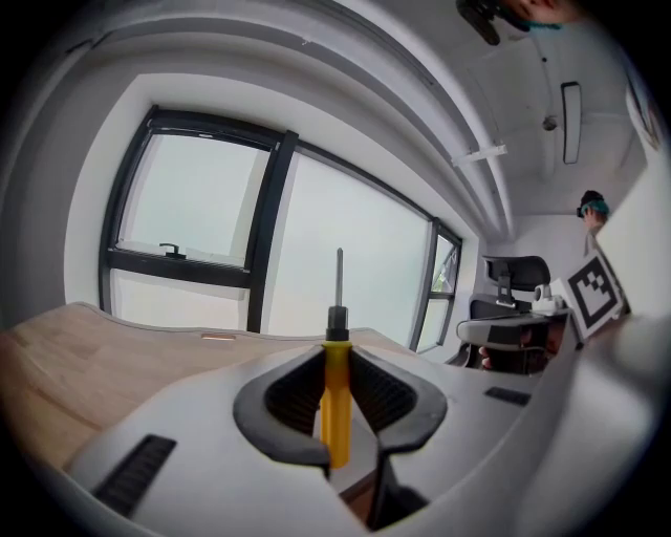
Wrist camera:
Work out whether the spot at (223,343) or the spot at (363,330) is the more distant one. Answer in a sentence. It's the spot at (363,330).
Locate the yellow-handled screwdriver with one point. (336,404)
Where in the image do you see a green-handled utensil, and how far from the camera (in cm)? I don't see the green-handled utensil anywhere in the frame.
